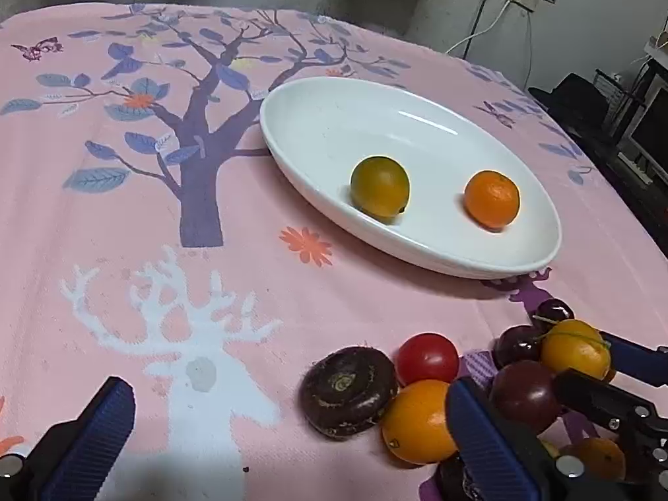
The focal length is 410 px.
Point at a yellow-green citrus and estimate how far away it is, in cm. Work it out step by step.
Pixel: (379, 186)
Opposite edges: (352, 173), (408, 201)
Apparent size = sqrt((408 - 352)^2 + (201 - 173)^2) = 63 px
Actual size ≈ 4.0 cm
Depth = focal length * actual size / apparent size = 410 * 4.0 / 63 = 26.0 cm
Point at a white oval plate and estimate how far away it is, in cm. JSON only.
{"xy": [308, 155], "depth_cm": 29.7}
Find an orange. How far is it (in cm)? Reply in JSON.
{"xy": [491, 198], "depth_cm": 26.9}
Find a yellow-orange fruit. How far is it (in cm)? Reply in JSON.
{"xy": [575, 350], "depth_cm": 16.5}
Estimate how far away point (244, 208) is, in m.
0.244
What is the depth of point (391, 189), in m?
0.241
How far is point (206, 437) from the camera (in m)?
0.153
